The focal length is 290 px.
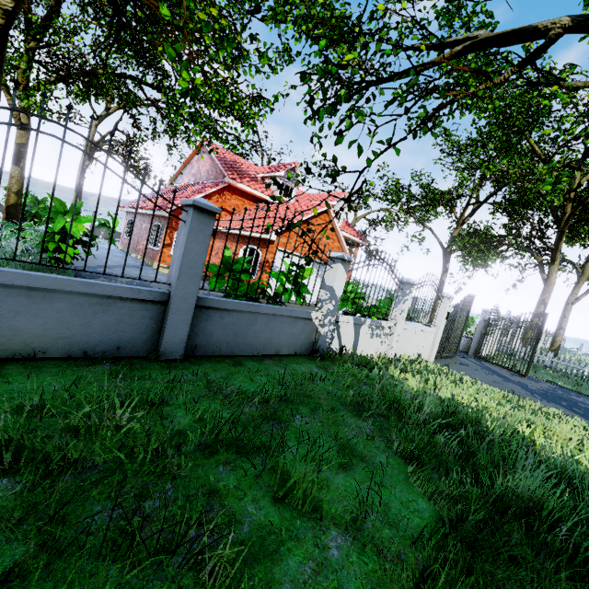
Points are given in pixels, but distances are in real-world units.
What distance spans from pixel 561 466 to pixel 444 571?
3057mm

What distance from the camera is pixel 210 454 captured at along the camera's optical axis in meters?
2.50

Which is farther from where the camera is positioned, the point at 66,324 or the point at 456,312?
the point at 456,312

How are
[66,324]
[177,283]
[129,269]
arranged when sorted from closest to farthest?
[66,324]
[177,283]
[129,269]

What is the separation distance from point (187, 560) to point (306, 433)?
179 cm

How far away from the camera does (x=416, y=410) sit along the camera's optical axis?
455 cm

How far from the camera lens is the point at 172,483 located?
210 centimetres

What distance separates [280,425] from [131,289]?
252 cm

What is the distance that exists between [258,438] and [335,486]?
0.84 m

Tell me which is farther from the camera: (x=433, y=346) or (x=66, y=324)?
(x=433, y=346)

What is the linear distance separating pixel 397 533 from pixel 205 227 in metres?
3.89

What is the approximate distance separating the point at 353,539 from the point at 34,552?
1.84 m

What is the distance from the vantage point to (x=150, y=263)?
18.0 metres

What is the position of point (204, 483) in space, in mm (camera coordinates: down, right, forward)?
(1397, -663, 2176)

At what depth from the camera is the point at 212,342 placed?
4.78 metres

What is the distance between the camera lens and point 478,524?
2291 mm

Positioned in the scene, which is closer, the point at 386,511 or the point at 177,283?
the point at 386,511

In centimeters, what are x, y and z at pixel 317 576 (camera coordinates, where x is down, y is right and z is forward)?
(165, 14, 172)

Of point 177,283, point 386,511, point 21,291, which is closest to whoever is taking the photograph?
point 386,511

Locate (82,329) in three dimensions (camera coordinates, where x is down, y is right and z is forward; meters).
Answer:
(0.42, -2.55, 3.55)

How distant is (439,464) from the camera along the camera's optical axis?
3080 millimetres

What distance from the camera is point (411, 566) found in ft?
6.39

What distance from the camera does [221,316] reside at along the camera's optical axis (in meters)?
4.77
